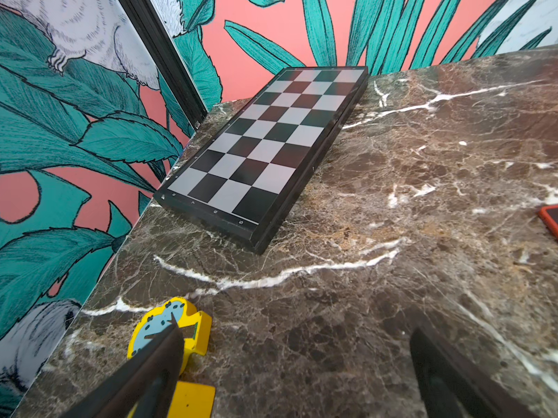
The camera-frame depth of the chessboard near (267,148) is 0.252 meters.
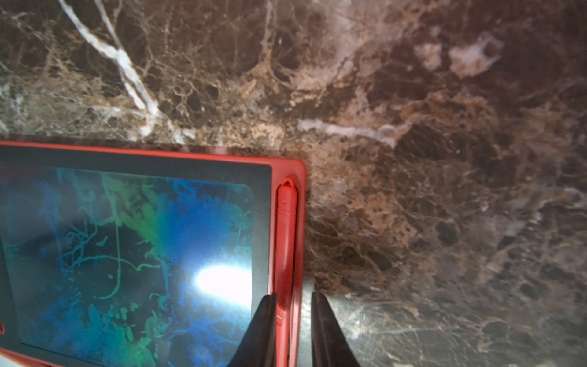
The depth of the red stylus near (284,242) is 0.095 meters.
